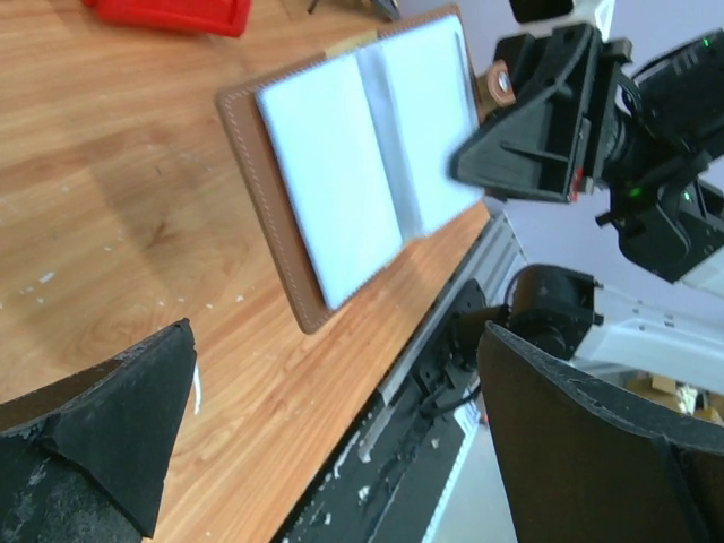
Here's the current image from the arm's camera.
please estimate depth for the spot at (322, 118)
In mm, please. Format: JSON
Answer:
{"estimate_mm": 194}
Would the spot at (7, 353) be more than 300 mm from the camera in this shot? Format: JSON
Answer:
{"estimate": false}
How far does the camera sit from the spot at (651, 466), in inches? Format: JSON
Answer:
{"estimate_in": 2.7}
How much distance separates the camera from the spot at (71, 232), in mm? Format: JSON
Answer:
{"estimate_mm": 269}
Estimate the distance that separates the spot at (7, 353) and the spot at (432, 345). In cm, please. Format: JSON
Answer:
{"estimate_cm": 37.6}
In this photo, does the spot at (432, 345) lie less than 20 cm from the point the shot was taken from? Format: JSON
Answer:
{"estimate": false}
